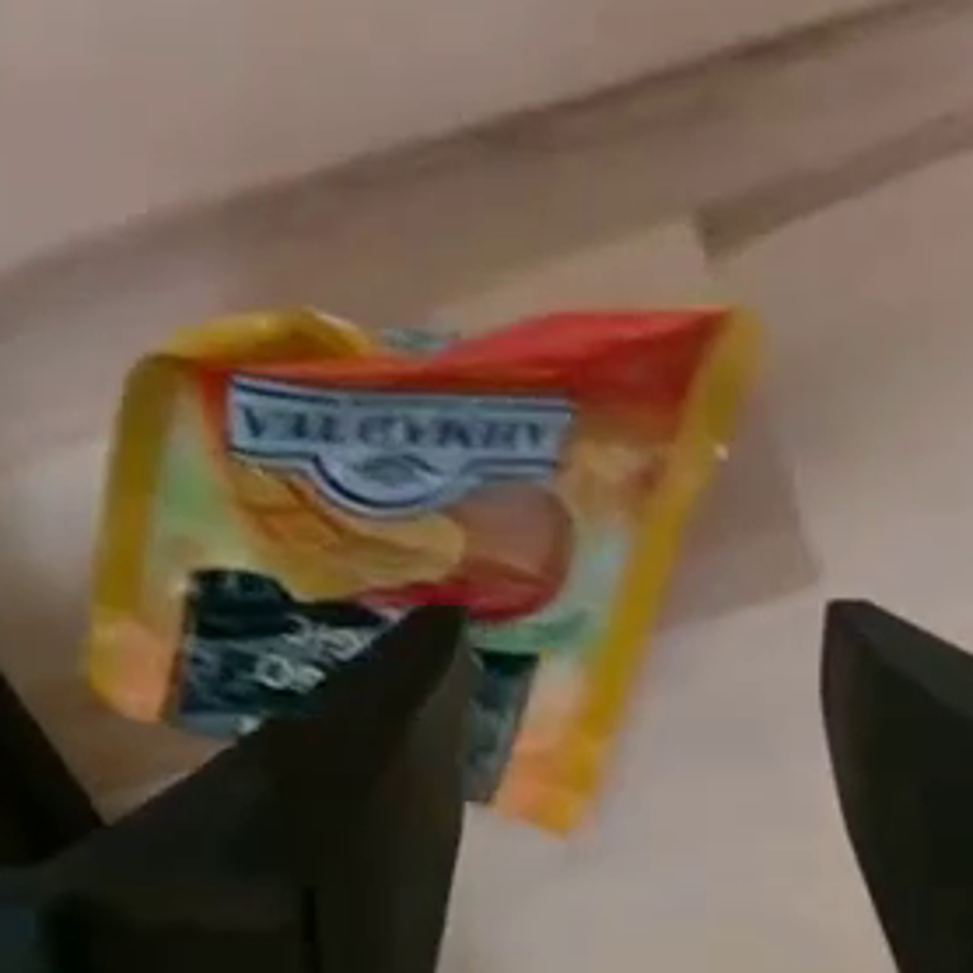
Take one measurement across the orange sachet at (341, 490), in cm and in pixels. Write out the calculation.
True size ≈ 6.3 cm
Opposite edges: (112, 429), (670, 578)
Size in the image = √((670 - 112)² + (578 - 429)²) = 578 px
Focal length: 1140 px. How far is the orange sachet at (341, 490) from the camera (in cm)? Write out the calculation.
Distance from the camera = focal length × true size / size in the image = 1140 × 6.3 / 578 = 12.4 cm
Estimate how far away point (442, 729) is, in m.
0.091
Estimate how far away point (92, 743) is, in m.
0.146
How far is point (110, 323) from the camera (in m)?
0.123
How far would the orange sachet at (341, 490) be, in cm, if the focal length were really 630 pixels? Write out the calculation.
Distance from the camera = focal length × true size / size in the image = 630 × 6.3 / 578 = 6.9 cm
